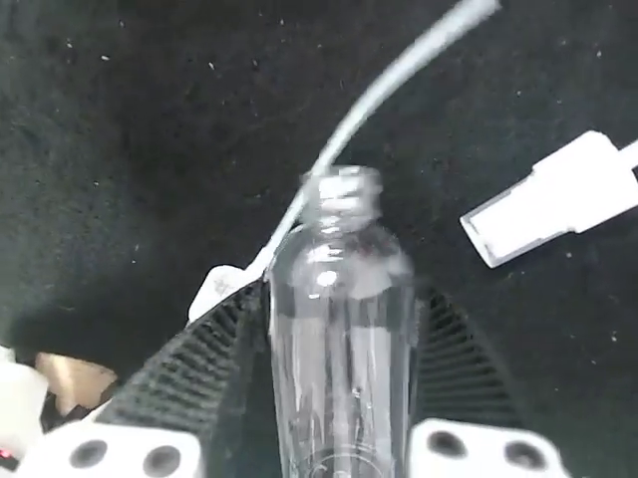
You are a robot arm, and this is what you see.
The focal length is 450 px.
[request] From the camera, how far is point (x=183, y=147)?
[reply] Roughly 15.0 cm
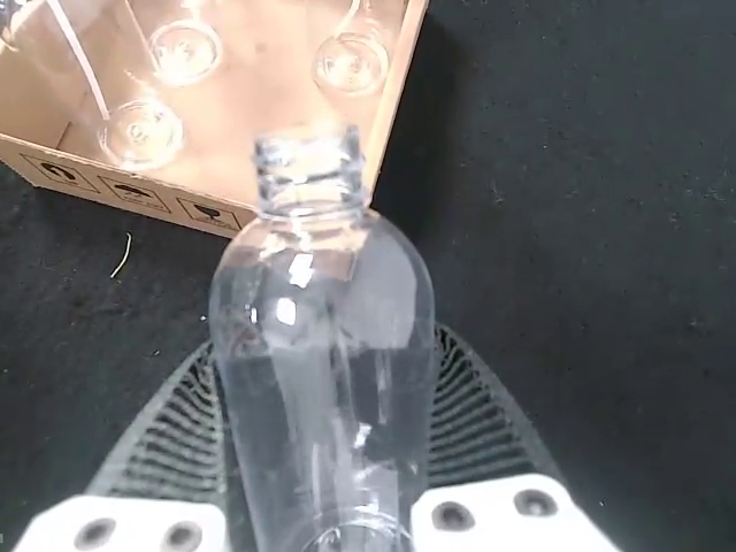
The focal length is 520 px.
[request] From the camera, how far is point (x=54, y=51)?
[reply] Roughly 21.6 cm
